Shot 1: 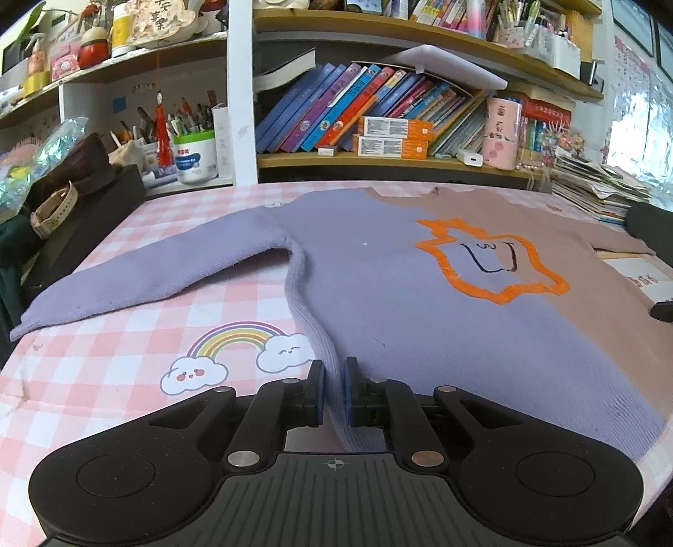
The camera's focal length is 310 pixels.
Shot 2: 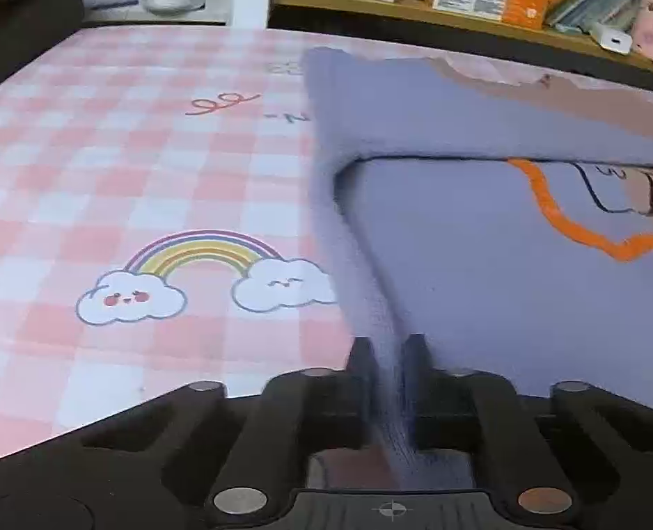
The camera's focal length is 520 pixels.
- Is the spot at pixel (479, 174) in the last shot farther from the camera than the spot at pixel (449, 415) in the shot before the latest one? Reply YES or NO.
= YES.
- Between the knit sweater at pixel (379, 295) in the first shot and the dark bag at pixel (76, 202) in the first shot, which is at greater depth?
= dark bag
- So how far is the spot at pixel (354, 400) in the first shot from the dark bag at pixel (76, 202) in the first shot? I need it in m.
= 0.512
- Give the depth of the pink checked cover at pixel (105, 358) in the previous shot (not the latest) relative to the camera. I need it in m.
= 0.175
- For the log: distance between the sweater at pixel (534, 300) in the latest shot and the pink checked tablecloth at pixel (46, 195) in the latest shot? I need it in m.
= 0.240
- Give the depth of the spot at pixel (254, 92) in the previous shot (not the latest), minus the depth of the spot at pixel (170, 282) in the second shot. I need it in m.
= 0.263
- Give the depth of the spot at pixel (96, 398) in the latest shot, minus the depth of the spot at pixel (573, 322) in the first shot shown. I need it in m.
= -0.042
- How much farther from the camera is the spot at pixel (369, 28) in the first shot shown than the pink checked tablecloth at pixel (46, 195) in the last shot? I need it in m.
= 0.220
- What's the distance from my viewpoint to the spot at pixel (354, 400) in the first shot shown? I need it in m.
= 0.093
